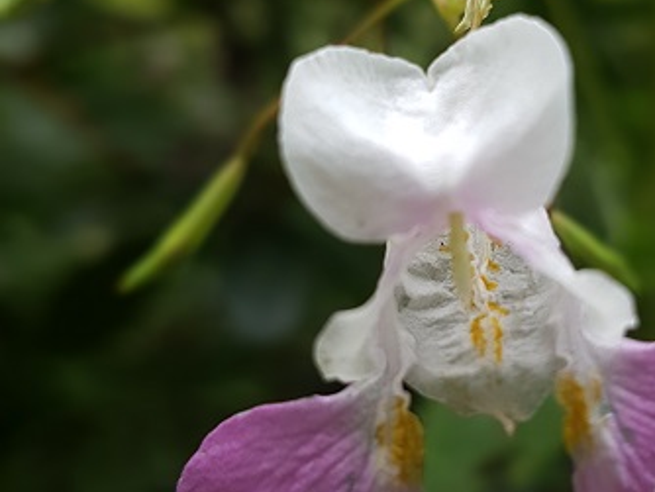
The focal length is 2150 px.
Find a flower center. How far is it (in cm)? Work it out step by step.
Position in the image: (479, 324)
Edge pixels: (450, 218), (514, 422)
Size in pixels = sqrt((514 - 450)^2 + (422 - 218)^2) = 214 px
True size: about 1.0 cm
Depth = focal length * true size / size in pixels = 2150 * 1.0 / 214 = 10.0 cm
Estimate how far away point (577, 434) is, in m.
0.103
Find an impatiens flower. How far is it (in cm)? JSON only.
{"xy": [479, 357], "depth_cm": 10.3}
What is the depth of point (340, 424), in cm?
10.2
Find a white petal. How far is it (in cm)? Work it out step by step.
Position in the image: (428, 130)
Edge pixels: (283, 157), (569, 102)
Size in pixels = sqrt((569 - 283)^2 + (157 - 102)^2) = 291 px
True size: about 1.3 cm
Depth = focal length * true size / size in pixels = 2150 * 1.3 / 291 = 9.6 cm
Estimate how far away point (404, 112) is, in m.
0.097
